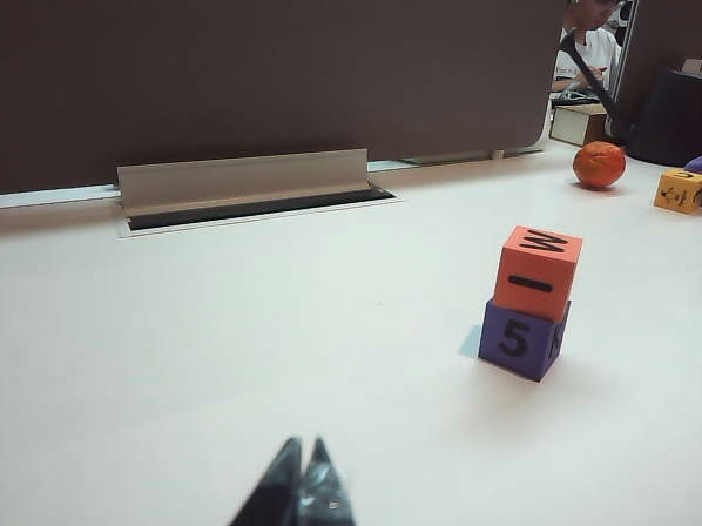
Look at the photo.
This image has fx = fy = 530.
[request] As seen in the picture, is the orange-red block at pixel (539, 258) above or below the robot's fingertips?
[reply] Above.
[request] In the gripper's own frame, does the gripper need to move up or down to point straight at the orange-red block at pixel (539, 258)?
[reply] Down.
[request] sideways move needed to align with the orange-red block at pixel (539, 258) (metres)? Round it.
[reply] Right: 0.14m.
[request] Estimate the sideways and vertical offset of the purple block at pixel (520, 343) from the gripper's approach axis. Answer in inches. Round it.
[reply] Right: 5in, down: 7in.
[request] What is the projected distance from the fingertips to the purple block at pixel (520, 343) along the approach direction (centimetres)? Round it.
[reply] 26cm.
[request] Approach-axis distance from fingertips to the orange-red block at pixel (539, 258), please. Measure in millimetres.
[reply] 263mm.
